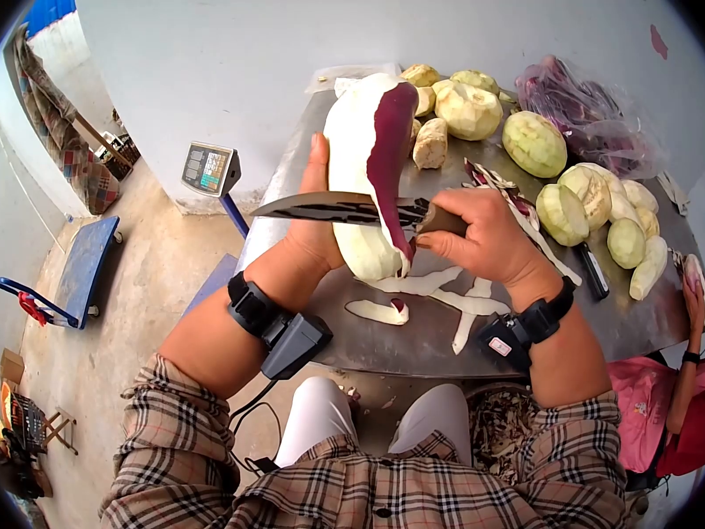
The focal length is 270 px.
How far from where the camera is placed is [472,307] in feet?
0.939

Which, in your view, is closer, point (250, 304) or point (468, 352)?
point (250, 304)

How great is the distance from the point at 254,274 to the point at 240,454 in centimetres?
103.5

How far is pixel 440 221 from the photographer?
0.219m

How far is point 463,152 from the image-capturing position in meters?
0.439

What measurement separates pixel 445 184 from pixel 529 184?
0.593ft

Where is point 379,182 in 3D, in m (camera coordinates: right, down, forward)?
(0.021, -0.063, 0.202)

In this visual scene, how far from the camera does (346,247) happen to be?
0.219m

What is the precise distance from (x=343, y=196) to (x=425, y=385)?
0.984 m

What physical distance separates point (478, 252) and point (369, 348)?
14.5 cm

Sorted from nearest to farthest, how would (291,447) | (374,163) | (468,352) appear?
(374,163) → (468,352) → (291,447)

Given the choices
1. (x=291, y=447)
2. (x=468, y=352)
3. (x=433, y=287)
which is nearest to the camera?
(x=468, y=352)

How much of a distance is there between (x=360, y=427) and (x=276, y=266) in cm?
88.5

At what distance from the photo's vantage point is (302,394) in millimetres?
568

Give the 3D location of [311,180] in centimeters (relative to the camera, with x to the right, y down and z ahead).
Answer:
(-3.4, -6.9, 21.1)

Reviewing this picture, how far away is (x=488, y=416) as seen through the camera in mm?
762

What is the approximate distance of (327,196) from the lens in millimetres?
187

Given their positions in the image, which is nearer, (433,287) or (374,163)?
(374,163)

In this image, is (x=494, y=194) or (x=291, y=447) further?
(x=291, y=447)

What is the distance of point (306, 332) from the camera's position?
217mm

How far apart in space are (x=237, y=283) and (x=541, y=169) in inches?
20.08

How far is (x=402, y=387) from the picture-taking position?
96.6cm

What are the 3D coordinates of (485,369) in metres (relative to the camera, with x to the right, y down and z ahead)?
(0.146, 0.115, 0.255)
